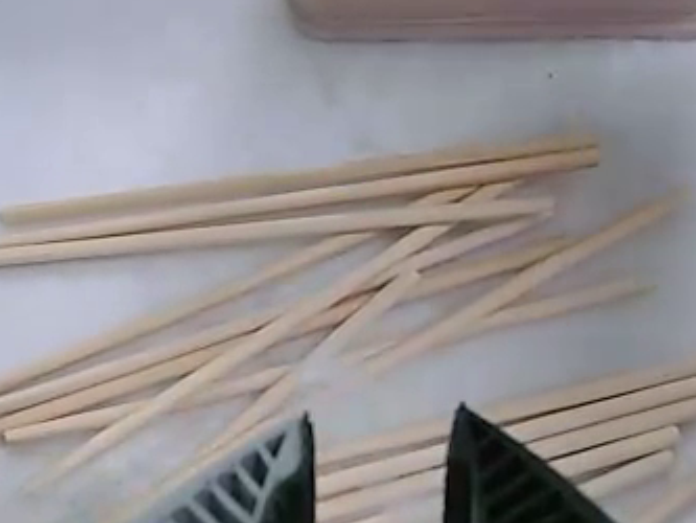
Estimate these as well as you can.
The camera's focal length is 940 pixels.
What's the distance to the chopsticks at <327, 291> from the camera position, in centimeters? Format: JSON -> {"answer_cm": 28.6}
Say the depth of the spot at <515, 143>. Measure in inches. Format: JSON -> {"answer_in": 11.4}
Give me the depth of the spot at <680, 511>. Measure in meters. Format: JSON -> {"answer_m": 0.251}
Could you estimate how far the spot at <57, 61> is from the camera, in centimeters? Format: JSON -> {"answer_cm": 33.3}
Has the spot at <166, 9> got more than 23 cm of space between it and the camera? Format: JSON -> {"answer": true}
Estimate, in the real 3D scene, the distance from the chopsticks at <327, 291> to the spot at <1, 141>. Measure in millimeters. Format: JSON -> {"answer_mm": 130}
